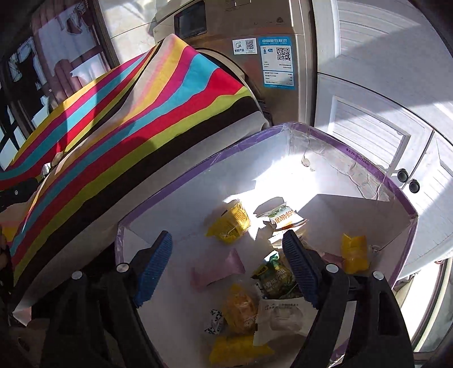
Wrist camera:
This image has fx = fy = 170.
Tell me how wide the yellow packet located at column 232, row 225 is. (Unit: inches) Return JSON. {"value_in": 2.3}
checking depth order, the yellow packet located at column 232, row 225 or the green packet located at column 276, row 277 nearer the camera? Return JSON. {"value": "green packet"}
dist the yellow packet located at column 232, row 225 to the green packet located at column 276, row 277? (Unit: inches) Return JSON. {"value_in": 3.9}
